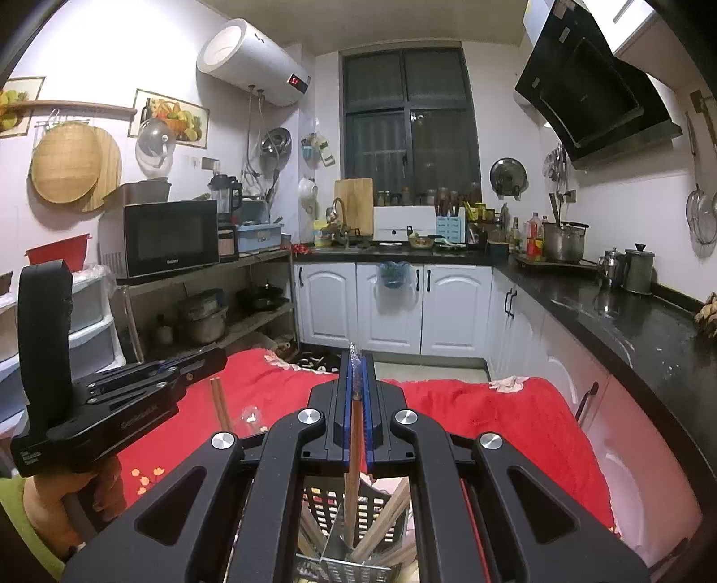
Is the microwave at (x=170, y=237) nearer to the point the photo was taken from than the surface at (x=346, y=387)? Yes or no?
No.
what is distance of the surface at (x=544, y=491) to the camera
Approximately 0.04 metres.
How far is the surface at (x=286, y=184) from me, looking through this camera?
Approximately 1.96 metres.
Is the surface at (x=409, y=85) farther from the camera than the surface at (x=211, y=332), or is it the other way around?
The surface at (x=409, y=85).
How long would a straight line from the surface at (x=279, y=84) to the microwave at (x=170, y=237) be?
Approximately 1.39 metres.
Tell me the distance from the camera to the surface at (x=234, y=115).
Approximately 1.48 metres.
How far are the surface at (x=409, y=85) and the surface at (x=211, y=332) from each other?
Approximately 2.44 metres.
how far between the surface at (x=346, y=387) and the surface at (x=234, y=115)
Approximately 2.07 metres.
